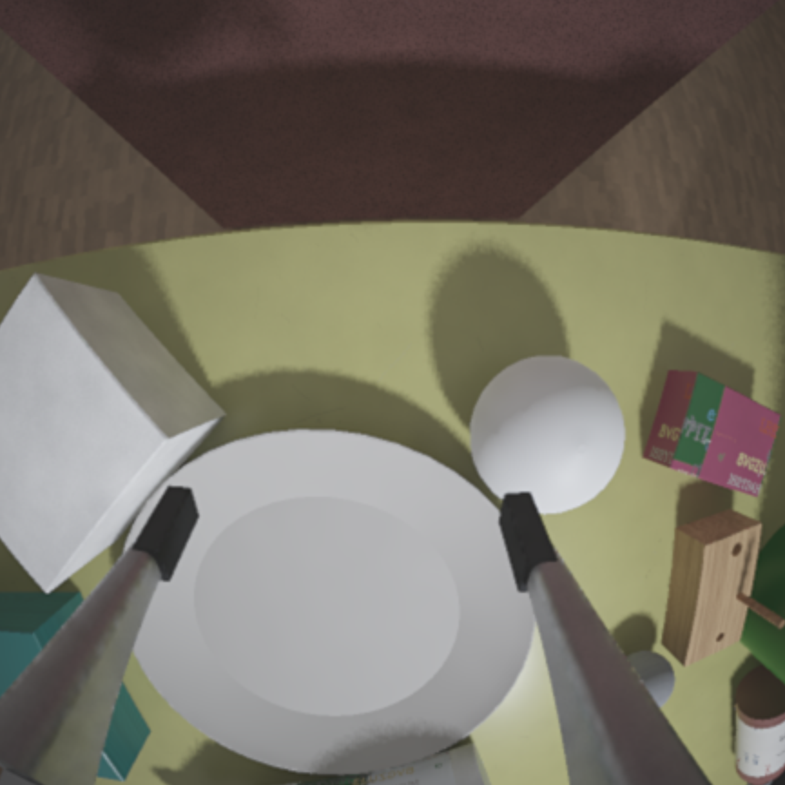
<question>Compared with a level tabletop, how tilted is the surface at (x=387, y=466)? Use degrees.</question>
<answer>31</answer>
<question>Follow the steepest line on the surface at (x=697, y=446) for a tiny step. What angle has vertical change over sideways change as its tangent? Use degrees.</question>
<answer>0</answer>
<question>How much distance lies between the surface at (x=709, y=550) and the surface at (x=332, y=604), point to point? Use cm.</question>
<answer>20.9</answer>
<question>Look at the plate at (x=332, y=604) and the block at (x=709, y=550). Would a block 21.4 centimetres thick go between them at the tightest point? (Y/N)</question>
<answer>N.</answer>
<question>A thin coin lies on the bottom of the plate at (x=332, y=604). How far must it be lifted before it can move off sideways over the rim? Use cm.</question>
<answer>2.0</answer>
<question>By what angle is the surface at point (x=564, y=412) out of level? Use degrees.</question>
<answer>25</answer>
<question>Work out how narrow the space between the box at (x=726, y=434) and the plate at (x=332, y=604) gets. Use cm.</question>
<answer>8.6</answer>
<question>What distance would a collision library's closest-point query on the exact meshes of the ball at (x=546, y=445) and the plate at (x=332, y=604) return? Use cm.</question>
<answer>0.5</answer>
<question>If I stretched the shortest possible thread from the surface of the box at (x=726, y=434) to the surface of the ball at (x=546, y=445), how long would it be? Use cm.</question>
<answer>4.4</answer>
